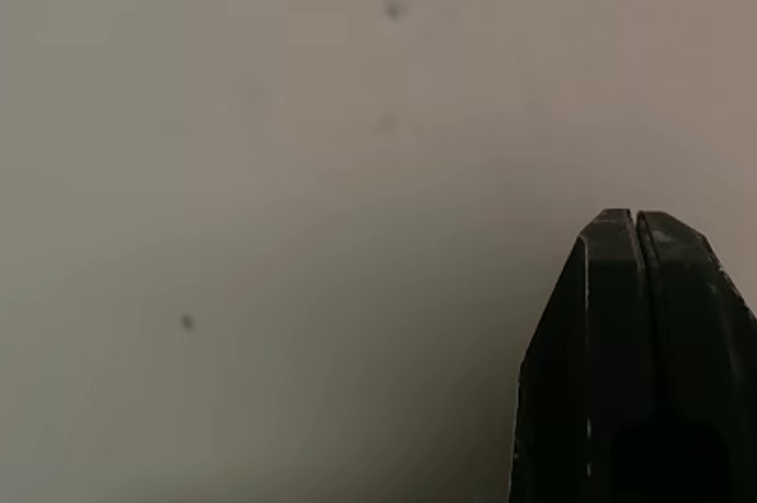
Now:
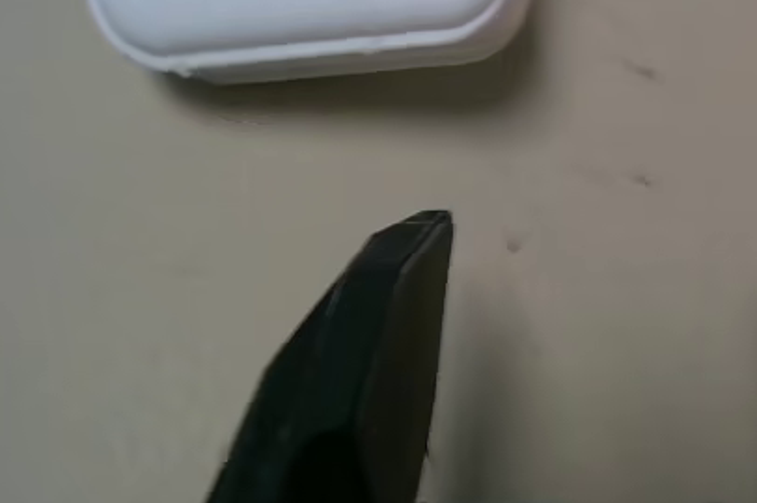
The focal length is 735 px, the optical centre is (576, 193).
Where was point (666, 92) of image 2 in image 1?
out of view
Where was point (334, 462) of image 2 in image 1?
on the gripper
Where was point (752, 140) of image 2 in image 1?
out of view
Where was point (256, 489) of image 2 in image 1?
on the gripper
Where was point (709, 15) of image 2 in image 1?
out of view
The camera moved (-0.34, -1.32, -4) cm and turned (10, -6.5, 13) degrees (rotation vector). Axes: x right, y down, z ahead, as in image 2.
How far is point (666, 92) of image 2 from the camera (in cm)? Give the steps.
Match in image 1: out of view, so can't triangulate
Depth ≈ 19.2 cm
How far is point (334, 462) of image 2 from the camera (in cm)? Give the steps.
Match in image 1: it moves with the camera, so can't triangulate
Depth ≈ 8.1 cm
